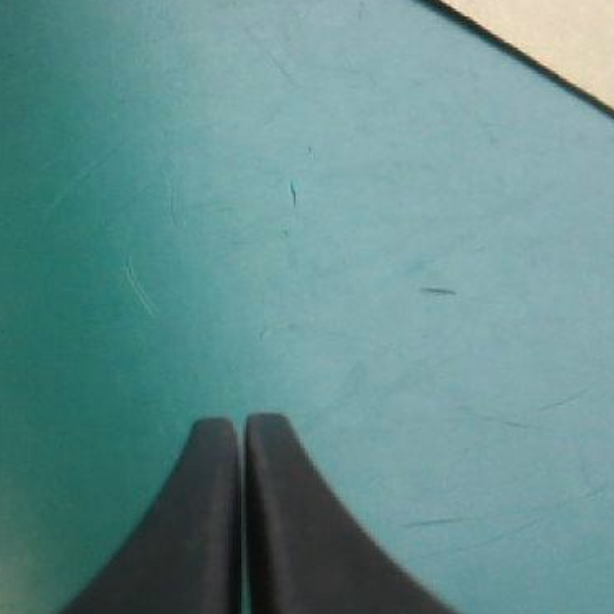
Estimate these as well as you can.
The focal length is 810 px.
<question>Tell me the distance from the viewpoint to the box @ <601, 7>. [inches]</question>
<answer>Approx. 10.3 in</answer>
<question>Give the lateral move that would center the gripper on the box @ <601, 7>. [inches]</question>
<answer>Right: 4.6 in</answer>
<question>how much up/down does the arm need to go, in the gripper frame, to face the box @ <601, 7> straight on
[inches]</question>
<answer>Up: 2.2 in</answer>
